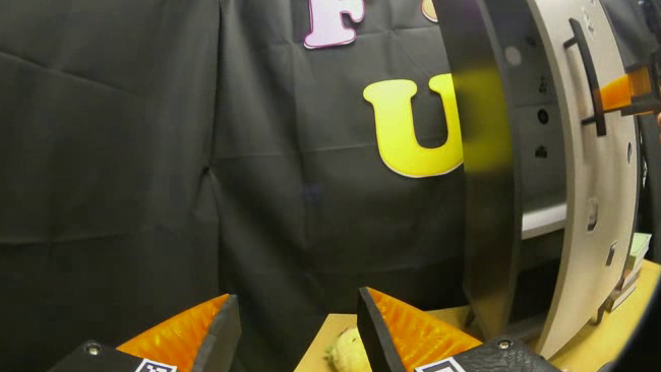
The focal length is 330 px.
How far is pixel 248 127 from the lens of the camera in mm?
1068

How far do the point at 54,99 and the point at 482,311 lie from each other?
1.129m

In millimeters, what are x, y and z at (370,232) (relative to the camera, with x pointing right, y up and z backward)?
(120, -158, -952)

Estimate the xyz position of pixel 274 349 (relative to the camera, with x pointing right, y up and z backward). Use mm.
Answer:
(-191, -715, -1075)

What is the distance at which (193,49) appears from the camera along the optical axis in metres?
1.050

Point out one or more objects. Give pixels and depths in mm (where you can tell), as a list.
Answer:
- black handle (592, 79)
- yellow lemon-like fruit (351, 360): 550 mm
- dark cabinet (485, 175): 566 mm

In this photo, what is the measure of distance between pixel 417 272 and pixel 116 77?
3.612 ft

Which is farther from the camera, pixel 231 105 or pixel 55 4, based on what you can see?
pixel 231 105

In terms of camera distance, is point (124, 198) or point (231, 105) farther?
point (231, 105)

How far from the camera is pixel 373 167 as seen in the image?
0.949 m

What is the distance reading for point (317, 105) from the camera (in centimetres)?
100.5

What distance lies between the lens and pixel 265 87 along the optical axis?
1.061m

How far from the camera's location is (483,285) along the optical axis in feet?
1.919

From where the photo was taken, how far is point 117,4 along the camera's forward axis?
69.2cm

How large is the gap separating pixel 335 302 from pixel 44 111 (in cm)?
103.7

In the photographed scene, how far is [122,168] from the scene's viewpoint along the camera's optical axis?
2.521ft

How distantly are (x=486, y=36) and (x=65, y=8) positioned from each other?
1.014 meters
